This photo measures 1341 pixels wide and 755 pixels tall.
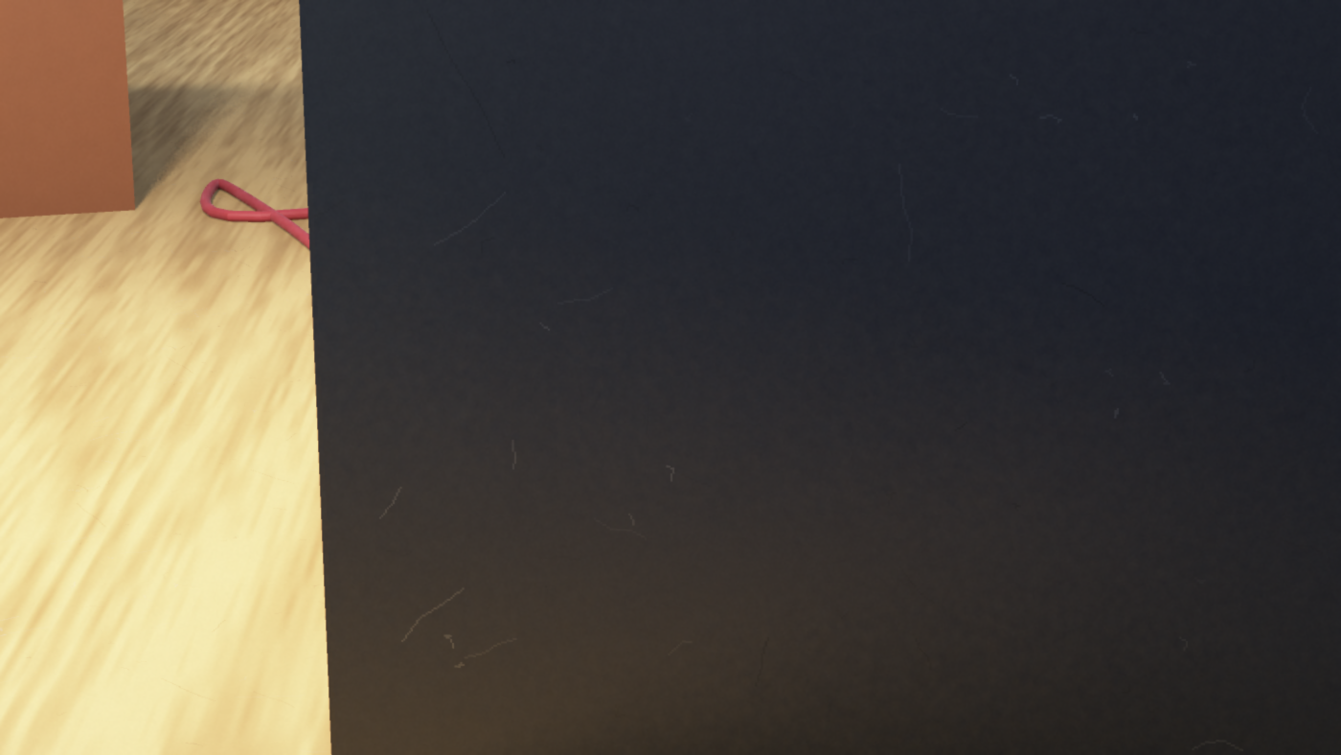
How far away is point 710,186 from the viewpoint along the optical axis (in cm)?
43.3

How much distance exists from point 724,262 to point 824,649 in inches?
2.71

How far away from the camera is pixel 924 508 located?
17.32 inches

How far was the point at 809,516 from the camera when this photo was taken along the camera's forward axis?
1.456 feet

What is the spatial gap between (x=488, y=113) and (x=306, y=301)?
459 millimetres

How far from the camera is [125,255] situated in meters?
0.963

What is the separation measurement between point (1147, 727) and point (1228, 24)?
4.65 inches

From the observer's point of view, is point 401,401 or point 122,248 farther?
point 122,248

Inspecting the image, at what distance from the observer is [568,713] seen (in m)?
0.460

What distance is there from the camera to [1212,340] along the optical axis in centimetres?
42.5

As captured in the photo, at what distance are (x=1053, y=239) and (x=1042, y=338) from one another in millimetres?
17

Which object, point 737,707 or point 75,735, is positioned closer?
point 737,707

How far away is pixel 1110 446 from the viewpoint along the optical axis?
1.418ft

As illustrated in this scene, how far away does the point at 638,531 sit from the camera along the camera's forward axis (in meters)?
0.449

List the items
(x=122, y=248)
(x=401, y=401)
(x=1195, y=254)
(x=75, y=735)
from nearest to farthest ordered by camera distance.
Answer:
(x=1195, y=254), (x=401, y=401), (x=75, y=735), (x=122, y=248)

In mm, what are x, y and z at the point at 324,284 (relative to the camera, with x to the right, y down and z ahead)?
(-59, -16, 448)

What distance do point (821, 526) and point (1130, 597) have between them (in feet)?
0.173

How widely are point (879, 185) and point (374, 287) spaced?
88 mm

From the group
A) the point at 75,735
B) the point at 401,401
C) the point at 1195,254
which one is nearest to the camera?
the point at 1195,254

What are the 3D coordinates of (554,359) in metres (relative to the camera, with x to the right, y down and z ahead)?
(-0.020, -0.003, 0.444)

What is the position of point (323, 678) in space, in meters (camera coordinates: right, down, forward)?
(-0.071, 0.062, 0.538)

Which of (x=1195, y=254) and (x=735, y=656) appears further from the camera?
(x=735, y=656)

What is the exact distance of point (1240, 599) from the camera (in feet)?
1.427
